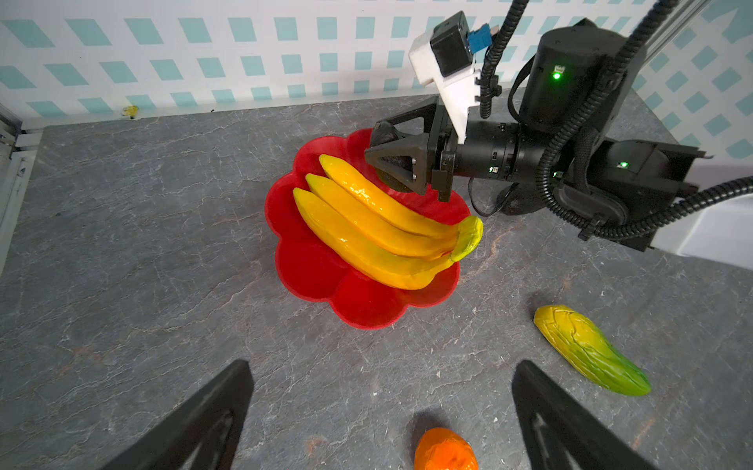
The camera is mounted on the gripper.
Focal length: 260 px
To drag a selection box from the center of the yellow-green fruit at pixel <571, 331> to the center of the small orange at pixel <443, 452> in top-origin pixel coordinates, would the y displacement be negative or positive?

positive

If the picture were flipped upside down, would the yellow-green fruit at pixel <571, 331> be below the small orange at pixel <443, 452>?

yes

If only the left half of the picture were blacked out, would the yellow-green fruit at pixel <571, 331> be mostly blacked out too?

no

